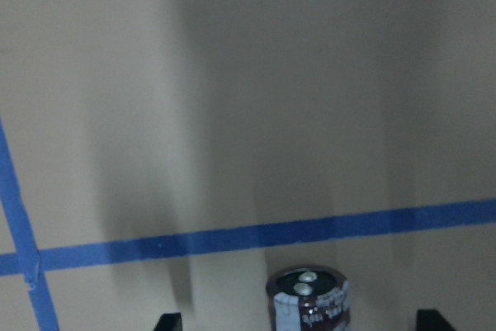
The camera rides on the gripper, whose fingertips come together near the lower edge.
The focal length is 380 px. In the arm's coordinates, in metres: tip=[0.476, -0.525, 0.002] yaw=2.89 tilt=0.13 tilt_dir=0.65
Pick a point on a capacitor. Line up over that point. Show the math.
Capacitor: at (312, 327)
Spot straight below the gripper: (295, 320)
Gap right in the image ≈ 0.006 m
Gap up in the image ≈ 0.000 m
Image right, in the arm's axes = (cos(yaw), sin(yaw)) = (cos(2.89), sin(2.89)) = (-0.969, 0.249)
Image up, in the arm's axes = (-sin(yaw), cos(yaw)) = (-0.249, -0.969)
Move = gap right · image right + gap up · image up = 0.006 · (-0.969, 0.249) + 0.000 · (-0.249, -0.969) = (-0.006, 0.001) m
Goal = tip + move = (0.476, -0.525) + (-0.006, 0.001) = (0.470, -0.524) m
Distance to move = √((-0.006)² + 0.001²) = 0.006 m
Lined up before the move (within 0.02 m)? 0.006 < 0.02, so yes
